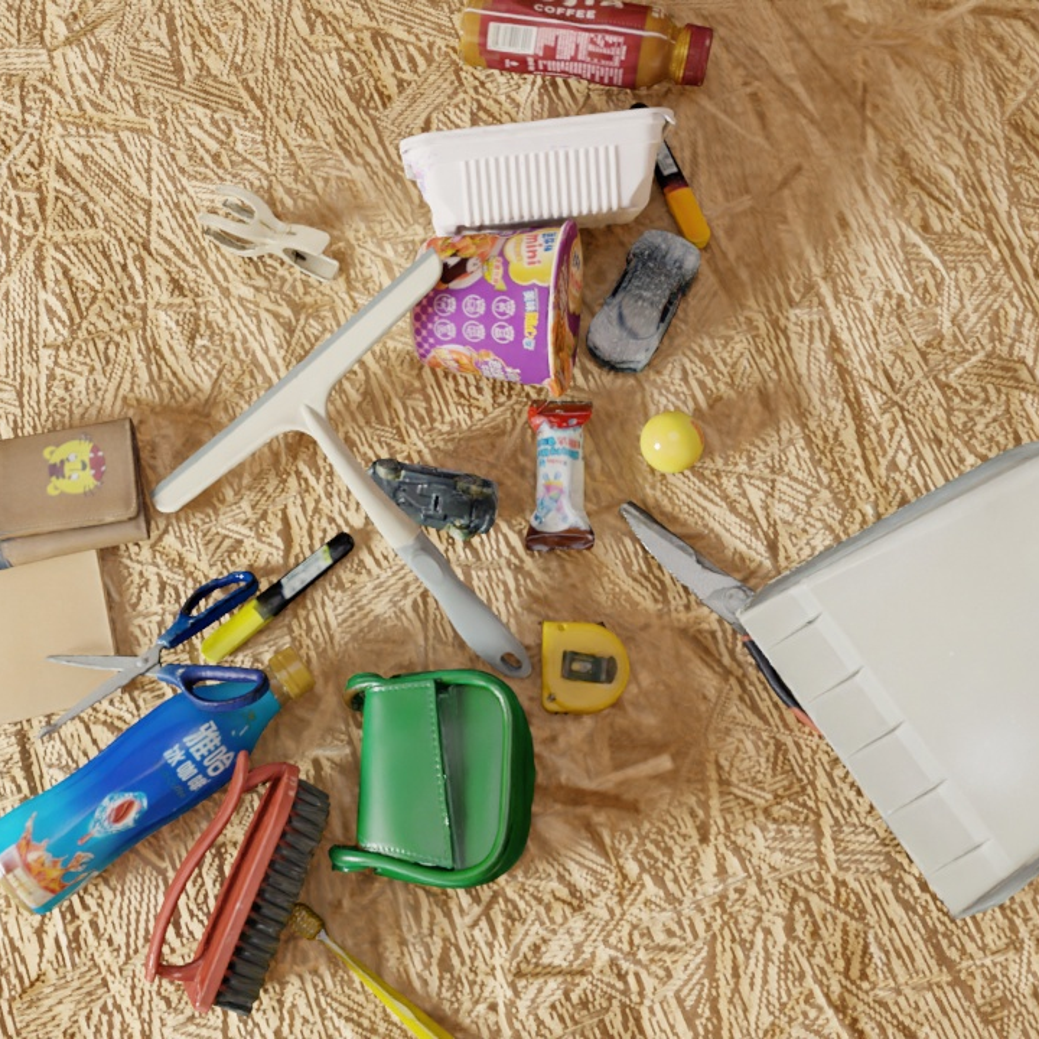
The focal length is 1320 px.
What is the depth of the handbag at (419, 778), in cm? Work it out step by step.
Edges: (434, 670), (435, 887)
True size parallel to the image plane ≈ 13.1 cm
Apparent size = √((435 - 434)² + (887 - 670)²) = 217 px
Distance from the camera = focal length × true size / apparent size = 1320 × 13.1 / 217 = 79.7 cm
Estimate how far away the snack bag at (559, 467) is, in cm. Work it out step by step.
Edges: (559, 401), (559, 550)
True size parallel to the image plane ≈ 9.7 cm
Apparent size = 550 - 401 = 149 px
Distance from the camera = focal length × true size / apparent size = 1320 × 9.7 / 149 = 85.9 cm
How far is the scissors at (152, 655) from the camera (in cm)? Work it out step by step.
Edges: (41, 729), (256, 593)
True size parallel to the image plane ≈ 15.7 cm
Apparent size = √((256 - 41)² + (729 - 593)²) = 254 px
Distance from the camera = focal length × true size / apparent size = 1320 × 15.7 / 254 = 81.6 cm
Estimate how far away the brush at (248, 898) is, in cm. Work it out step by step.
Edges: (290, 763), (191, 1003)
True size parallel to the image plane ≈ 15.3 cm
Apparent size = √((290 - 191)² + (1003 - 763)²) = 260 px
Distance from the camera = focal length × true size / apparent size = 1320 × 15.3 / 260 = 77.7 cm
